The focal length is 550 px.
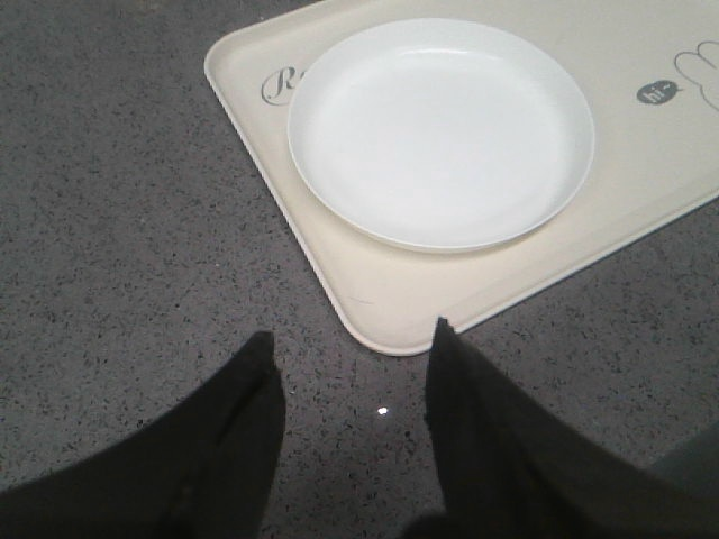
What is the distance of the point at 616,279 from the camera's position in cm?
29.8

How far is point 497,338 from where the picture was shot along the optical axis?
0.282 metres

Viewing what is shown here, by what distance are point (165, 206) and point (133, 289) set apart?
56 millimetres

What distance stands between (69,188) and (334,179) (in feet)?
0.535

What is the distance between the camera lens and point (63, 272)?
1.015ft

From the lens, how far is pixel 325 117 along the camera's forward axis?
0.359 meters

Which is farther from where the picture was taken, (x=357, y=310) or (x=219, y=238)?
(x=219, y=238)

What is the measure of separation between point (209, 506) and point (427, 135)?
30.4 cm

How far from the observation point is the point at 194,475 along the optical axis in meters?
0.067

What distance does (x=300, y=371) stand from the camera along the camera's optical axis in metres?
0.276

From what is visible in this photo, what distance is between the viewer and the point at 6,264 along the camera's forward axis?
31.3 cm

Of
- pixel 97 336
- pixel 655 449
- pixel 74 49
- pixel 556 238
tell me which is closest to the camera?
pixel 655 449

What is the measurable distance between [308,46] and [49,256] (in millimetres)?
221

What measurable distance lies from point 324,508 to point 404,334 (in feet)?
0.293

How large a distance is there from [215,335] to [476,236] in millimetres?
152

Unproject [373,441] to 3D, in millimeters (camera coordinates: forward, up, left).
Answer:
(257, -92, -6)

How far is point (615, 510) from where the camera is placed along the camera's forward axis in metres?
0.062

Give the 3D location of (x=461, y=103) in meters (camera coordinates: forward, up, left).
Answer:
(0.364, 0.093, -0.066)

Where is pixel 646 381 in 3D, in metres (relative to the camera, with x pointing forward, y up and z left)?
(0.269, -0.066, -0.138)

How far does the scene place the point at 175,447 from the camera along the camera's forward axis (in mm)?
73

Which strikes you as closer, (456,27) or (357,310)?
(357,310)

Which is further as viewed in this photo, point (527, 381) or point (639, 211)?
point (639, 211)

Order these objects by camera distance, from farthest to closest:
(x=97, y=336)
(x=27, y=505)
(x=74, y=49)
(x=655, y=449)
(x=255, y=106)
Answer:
(x=74, y=49), (x=255, y=106), (x=97, y=336), (x=655, y=449), (x=27, y=505)
